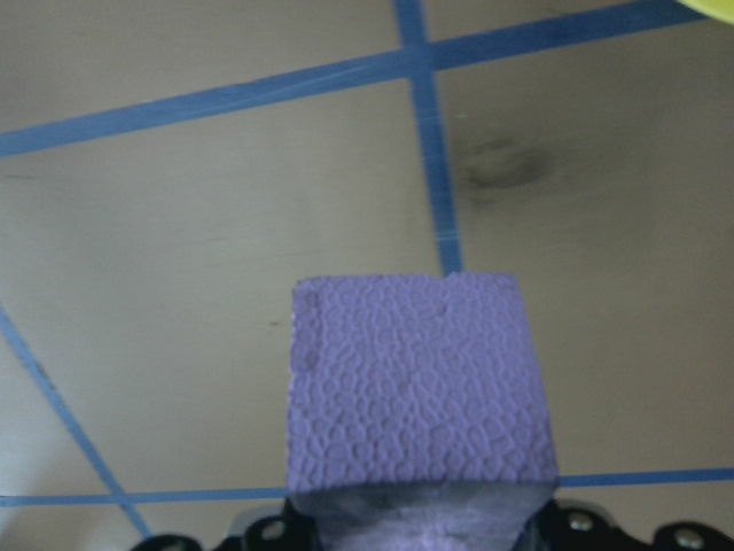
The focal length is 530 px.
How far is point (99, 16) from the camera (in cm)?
19.3
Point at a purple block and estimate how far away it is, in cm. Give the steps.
Position in the image: (419, 412)
Opposite edges: (288, 414), (546, 409)
Apparent size = √((546 − 288)² + (414 − 409)²) = 258 px
Real size ≈ 5.3 cm
Distance = focal length × real size ÷ apparent size = 530 × 5.3 ÷ 258 = 10.9 cm
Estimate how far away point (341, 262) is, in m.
0.240
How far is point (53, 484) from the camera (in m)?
0.357
